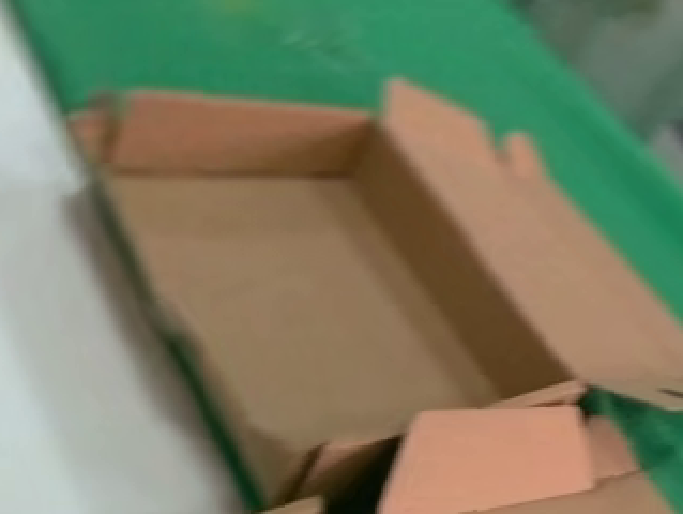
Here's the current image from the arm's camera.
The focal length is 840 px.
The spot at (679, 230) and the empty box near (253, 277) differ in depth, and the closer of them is the empty box near (253, 277).
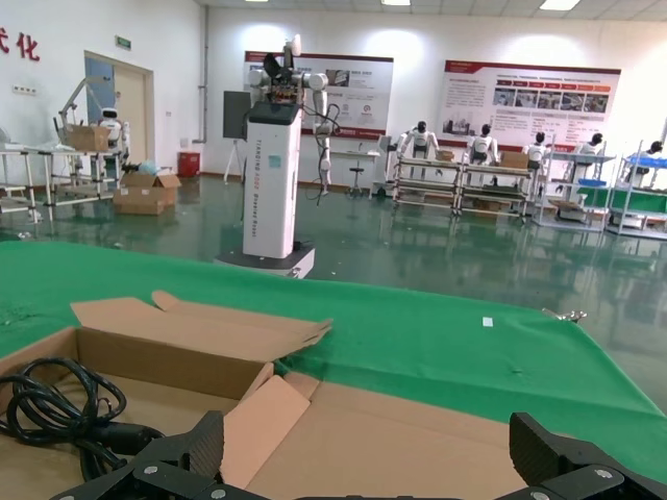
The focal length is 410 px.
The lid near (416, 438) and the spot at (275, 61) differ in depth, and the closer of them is the lid near (416, 438).
